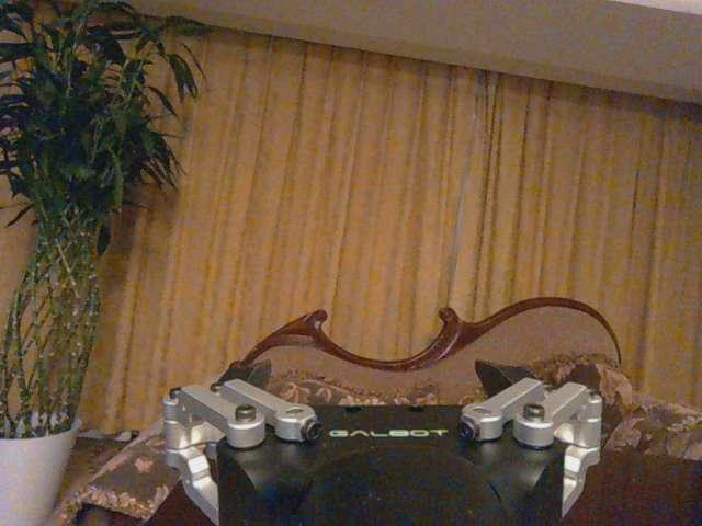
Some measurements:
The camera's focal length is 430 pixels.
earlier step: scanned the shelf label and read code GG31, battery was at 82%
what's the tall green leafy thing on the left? a potted plant
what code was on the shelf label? GG31
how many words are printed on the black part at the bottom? just one
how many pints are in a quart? two pints
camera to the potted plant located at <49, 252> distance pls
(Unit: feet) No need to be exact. 5 ft
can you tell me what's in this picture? a black and silver gripper is in front of an ornate sofa with carved wood trim, with yellowish curtains behind it and a tall potted plant on the left.
